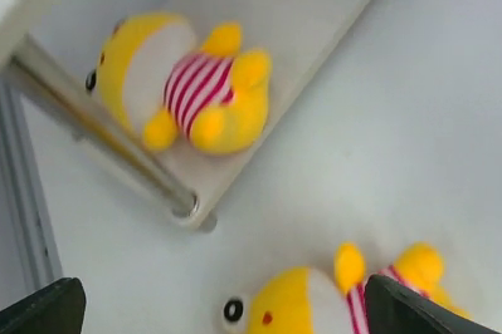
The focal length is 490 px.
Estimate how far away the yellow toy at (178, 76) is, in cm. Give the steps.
Real span: about 12.4 cm
Edge pixels: (173, 142), (183, 17)
Span in pixels = sqrt((183 - 173)^2 + (142 - 17)^2) = 125 px
Depth = focal length * real span / span in pixels = 490 * 12.4 / 125 = 48.6 cm
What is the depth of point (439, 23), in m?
0.524
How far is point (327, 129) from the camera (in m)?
0.529
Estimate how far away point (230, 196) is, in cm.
54.3
